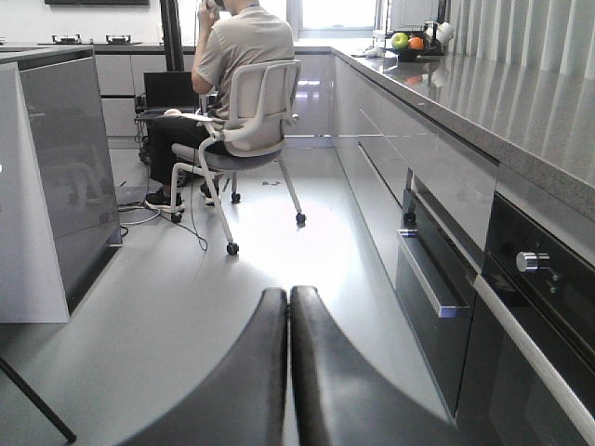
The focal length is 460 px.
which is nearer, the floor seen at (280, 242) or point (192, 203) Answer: the floor seen at (280, 242)
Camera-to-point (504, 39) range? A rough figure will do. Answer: approx. 7 ft
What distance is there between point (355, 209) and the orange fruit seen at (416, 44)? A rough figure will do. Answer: approx. 3 ft
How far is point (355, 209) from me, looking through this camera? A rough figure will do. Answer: approx. 9 ft
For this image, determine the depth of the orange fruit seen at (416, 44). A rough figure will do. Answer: approx. 7 ft
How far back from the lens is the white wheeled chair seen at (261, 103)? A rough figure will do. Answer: approx. 7 ft
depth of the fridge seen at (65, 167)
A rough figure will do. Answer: approx. 6 ft
